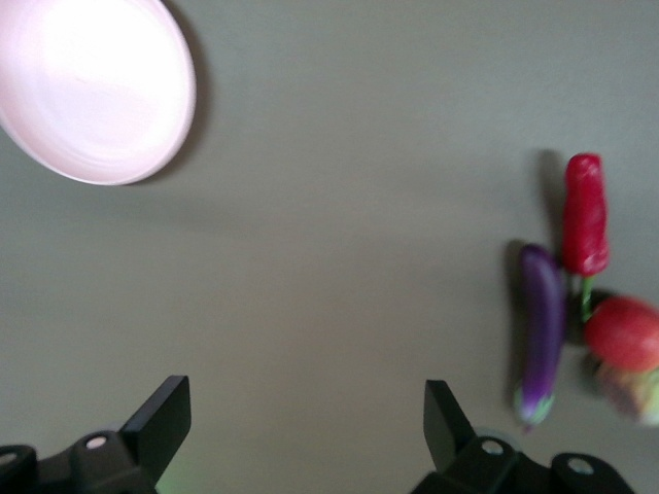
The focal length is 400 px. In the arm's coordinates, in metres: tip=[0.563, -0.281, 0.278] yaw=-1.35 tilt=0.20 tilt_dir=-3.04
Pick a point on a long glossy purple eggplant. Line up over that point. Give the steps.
Long glossy purple eggplant: at (541, 275)
Going straight down, the gripper lands at: (328, 236)
Error right in the image: about 0.212 m
Error up in the image: about -0.031 m
Image right, in the arm's axes = (cos(yaw), sin(yaw)) = (cos(-1.35), sin(-1.35)) = (0.219, -0.976)
Image up, in the arm's axes = (-sin(yaw), cos(yaw)) = (0.976, 0.219)
Move = error right * image right + error up * image up = 0.212 * (0.219, -0.976) + (-0.031) * (0.976, 0.219) = (0.016, -0.214) m
Target = tip + move = (0.563, -0.281) + (0.016, -0.214) = (0.579, -0.495) m
Length of the move = sqrt(0.016^2 + (-0.214)^2) = 0.215 m
Lined up before the move (within 0.02 m)? 0.215 >= 0.02, so no
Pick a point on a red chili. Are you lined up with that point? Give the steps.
Red chili: at (584, 213)
Going straight down, the gripper lands at: (328, 236)
Error right in the image: about 0.243 m
Error up in the image: about 0.031 m
Image right, in the arm's axes = (cos(yaw), sin(yaw)) = (cos(-1.35), sin(-1.35)) = (0.219, -0.976)
Image up, in the arm's axes = (-sin(yaw), cos(yaw)) = (0.976, 0.219)
Move = error right * image right + error up * image up = 0.243 * (0.219, -0.976) + 0.031 * (0.976, 0.219) = (0.083, -0.230) m
Target = tip + move = (0.563, -0.281) + (0.083, -0.230) = (0.646, -0.511) m
Length of the move = sqrt(0.083^2 + (-0.230)^2) = 0.245 m
Lined up (within 0.02 m)? 0.245 >= 0.02, so no
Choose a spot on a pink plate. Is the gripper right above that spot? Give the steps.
Pink plate: at (97, 72)
Going straight down, the gripper lands at: (328, 236)
Error right in the image: about -0.219 m
Error up in the image: about 0.168 m
Image right, in the arm's axes = (cos(yaw), sin(yaw)) = (cos(-1.35), sin(-1.35)) = (0.219, -0.976)
Image up, in the arm's axes = (-sin(yaw), cos(yaw)) = (0.976, 0.219)
Move = error right * image right + error up * image up = -0.219 * (0.219, -0.976) + 0.168 * (0.976, 0.219) = (0.116, 0.251) m
Target = tip + move = (0.563, -0.281) + (0.116, 0.251) = (0.679, -0.030) m
Length of the move = sqrt(0.116^2 + 0.251^2) = 0.277 m
Lined up (within 0.02 m)? 0.277 >= 0.02, so no
